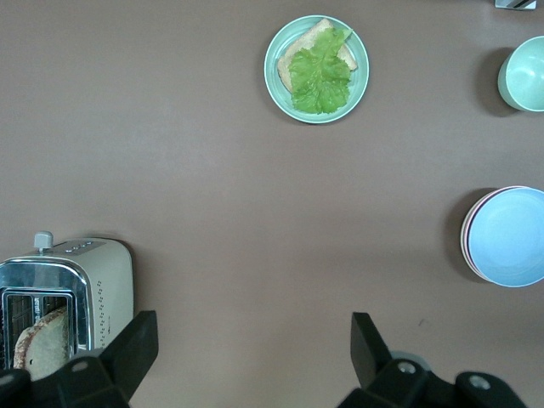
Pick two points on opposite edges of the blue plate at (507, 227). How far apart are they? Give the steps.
Actual span ≈ 18.7 cm
Edges: (506, 190), (506, 286)
Span in the image = 286 - 190 = 96 px
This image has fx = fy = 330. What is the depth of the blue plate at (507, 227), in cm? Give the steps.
Distance = focal length · actual span / span in the image = 330 · 18.7 / 96 = 64.3 cm
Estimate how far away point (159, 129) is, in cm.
63.3
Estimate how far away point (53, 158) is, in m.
0.63
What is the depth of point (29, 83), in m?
0.62
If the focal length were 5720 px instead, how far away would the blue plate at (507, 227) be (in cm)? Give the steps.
Distance = focal length · actual span / span in the image = 5720 · 18.7 / 96 = 1114.2 cm
